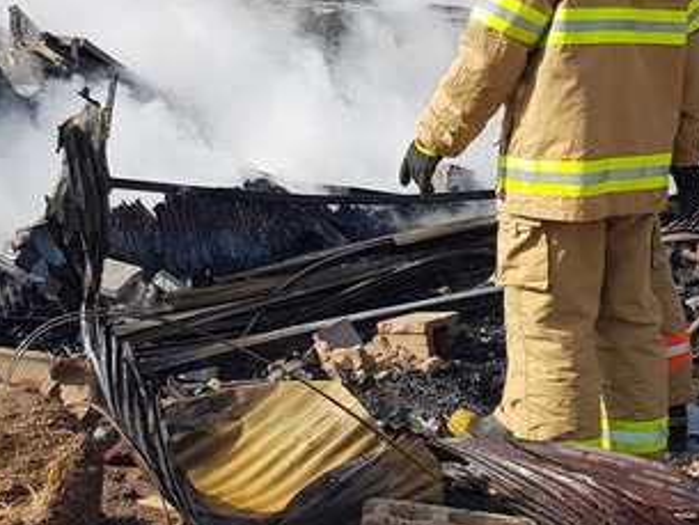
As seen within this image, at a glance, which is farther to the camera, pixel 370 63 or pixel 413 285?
pixel 370 63

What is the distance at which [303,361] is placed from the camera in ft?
19.6

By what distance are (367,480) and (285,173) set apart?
523cm

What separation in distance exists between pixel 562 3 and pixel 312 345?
86.8 inches

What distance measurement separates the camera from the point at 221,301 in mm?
5970

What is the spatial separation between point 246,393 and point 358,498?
0.75 m

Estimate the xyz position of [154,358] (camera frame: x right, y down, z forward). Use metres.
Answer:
(-0.67, 0.33, 5.49)

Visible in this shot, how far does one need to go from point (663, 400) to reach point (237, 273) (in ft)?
7.78

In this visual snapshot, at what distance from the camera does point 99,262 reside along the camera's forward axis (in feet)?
14.0

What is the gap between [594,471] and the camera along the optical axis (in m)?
3.34

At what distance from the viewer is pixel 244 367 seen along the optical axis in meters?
5.94

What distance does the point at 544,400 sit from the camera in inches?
169

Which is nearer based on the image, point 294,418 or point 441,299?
point 294,418

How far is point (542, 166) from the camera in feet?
13.9

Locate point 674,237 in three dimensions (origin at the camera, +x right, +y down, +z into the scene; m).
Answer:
(1.36, -0.11, 6.55)

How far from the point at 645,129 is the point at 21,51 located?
17.1 ft

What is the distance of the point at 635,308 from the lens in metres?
4.43

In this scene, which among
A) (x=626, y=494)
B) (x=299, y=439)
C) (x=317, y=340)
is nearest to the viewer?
(x=626, y=494)

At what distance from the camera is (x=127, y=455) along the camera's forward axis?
4.13 m

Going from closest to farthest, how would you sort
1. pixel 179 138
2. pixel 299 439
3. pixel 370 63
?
pixel 299 439 → pixel 179 138 → pixel 370 63

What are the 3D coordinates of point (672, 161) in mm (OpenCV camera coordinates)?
(960, -299, 4641)

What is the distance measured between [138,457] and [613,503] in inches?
44.9

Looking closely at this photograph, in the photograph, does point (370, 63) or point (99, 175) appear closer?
point (99, 175)
